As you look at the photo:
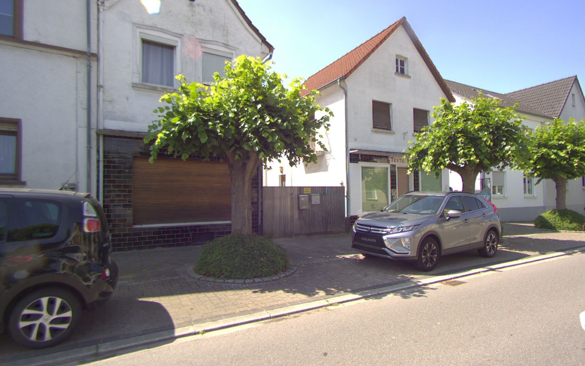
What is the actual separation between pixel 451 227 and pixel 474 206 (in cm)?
165

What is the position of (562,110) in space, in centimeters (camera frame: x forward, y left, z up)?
(2227, -1877, 485)

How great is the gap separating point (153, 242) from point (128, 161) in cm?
224

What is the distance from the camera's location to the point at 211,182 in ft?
32.5

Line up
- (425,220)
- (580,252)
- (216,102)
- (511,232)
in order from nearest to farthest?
(216,102) → (425,220) → (580,252) → (511,232)

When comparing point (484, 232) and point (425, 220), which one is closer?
point (425, 220)

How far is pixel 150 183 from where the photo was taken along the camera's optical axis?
355 inches

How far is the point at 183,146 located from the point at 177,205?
3.63m

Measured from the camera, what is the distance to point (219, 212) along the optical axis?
395 inches

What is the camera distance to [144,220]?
8.91 metres

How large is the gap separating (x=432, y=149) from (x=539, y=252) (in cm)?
392

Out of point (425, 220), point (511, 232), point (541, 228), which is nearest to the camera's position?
point (425, 220)

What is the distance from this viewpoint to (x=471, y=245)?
25.7 feet

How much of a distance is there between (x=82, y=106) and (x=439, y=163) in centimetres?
1020

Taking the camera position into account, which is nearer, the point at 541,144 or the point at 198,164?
the point at 198,164

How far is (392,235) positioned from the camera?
650 centimetres

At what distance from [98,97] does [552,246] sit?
13.3 m

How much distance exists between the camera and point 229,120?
605cm

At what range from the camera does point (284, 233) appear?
11.1 meters

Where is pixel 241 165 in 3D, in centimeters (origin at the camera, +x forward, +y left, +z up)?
(662, 108, 34)

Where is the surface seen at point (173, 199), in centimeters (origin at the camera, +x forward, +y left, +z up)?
(932, 353, -47)

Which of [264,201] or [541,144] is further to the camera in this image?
[541,144]

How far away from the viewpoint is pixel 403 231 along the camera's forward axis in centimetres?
644
